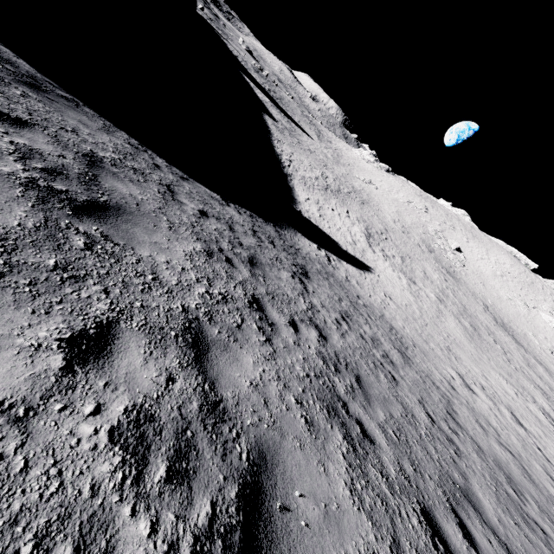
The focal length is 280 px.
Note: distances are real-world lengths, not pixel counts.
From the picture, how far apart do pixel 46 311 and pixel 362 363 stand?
21.9 ft

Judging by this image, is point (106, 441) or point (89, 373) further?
point (89, 373)

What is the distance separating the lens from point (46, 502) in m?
1.49

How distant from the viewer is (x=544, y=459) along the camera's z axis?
11.8 m

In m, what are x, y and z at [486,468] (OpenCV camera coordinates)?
(5.29, 4.86, 7.02)

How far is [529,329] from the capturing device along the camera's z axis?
43.1 m

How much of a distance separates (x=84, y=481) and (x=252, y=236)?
8849 millimetres

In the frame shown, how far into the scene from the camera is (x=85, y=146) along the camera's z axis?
5367 millimetres

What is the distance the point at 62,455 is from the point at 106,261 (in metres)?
2.22

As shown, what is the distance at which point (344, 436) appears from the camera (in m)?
3.93

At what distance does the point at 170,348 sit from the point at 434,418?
774cm

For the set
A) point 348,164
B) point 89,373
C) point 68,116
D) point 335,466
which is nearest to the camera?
point 89,373

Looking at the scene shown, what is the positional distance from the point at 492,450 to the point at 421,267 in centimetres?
2889

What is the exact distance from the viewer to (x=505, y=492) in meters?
6.62

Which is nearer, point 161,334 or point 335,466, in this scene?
point 161,334

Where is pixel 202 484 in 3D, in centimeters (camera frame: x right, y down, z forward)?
(-56, 158, 211)

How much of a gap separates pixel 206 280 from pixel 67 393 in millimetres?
2871

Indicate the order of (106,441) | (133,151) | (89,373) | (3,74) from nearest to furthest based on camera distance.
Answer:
(106,441)
(89,373)
(3,74)
(133,151)

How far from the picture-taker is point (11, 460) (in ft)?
4.99

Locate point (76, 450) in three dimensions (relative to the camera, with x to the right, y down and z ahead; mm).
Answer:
(-1265, 1096, 1749)

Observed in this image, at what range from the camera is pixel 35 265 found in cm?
259

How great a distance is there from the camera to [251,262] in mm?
7469

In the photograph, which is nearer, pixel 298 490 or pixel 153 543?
pixel 153 543
